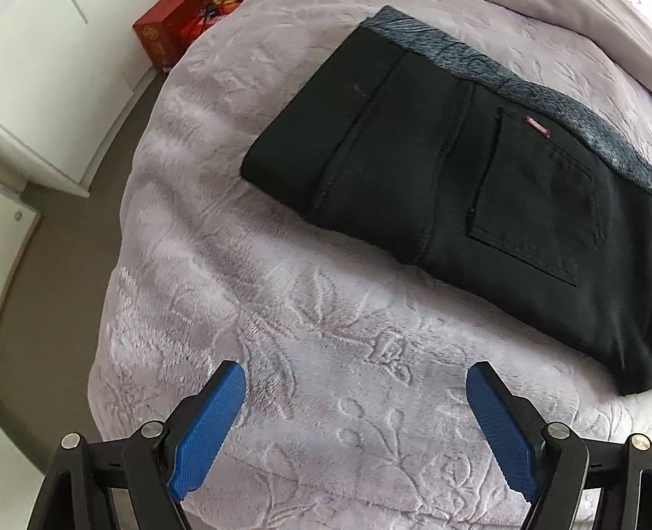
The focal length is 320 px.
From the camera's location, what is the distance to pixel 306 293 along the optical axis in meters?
0.169

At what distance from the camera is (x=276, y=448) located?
151 mm

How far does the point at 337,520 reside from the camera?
140 mm

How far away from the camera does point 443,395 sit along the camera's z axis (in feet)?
0.513

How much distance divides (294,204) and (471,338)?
0.123 meters

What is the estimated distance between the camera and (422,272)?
0.172 m

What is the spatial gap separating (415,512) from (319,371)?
107mm

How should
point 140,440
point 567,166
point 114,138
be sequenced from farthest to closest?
point 114,138 > point 567,166 > point 140,440

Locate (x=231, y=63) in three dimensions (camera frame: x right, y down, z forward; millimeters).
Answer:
(-78, -160, 208)

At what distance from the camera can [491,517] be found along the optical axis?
0.447 feet

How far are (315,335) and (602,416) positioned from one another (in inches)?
8.76

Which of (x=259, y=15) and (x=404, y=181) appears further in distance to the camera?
(x=259, y=15)

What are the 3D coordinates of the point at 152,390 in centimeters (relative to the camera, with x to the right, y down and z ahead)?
(-10.4, 7.2, 15.8)

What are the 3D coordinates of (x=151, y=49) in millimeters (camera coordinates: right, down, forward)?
(-616, -742, 784)

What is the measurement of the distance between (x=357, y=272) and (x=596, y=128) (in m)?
0.244

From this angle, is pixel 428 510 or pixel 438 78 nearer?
pixel 428 510

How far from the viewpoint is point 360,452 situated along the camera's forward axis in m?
0.151

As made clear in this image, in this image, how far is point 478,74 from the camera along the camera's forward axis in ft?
0.613

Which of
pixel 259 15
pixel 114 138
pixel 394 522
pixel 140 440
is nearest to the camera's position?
pixel 140 440

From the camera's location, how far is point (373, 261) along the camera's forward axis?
0.174 m

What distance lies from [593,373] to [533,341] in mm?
68

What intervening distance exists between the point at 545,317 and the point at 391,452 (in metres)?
0.122

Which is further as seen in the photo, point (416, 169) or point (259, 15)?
point (259, 15)
